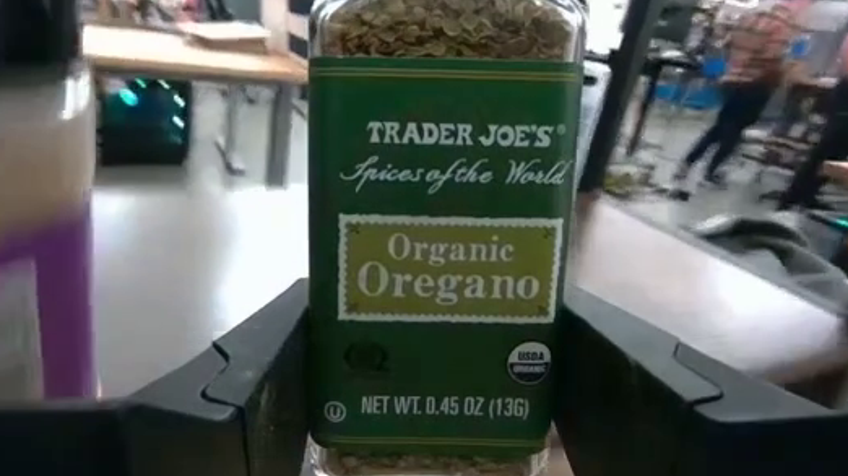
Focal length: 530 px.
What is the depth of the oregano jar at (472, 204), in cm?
7.9
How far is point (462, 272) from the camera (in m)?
0.078
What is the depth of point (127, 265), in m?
0.217
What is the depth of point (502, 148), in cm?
7.5
